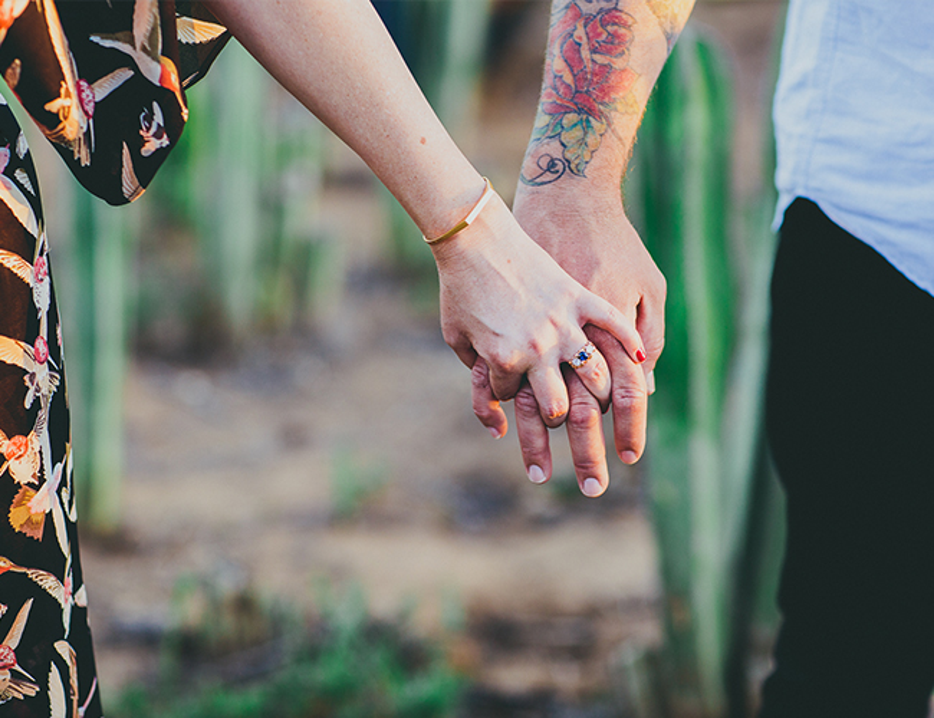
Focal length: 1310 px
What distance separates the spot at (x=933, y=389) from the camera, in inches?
35.6 inches
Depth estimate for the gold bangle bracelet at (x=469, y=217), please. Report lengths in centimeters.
82.8 centimeters
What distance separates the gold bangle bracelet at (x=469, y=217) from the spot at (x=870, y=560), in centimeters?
39.7 centimeters
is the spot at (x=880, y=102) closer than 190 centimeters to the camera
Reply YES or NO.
YES
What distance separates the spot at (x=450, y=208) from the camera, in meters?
0.826 meters
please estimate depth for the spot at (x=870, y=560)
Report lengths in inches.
37.5 inches
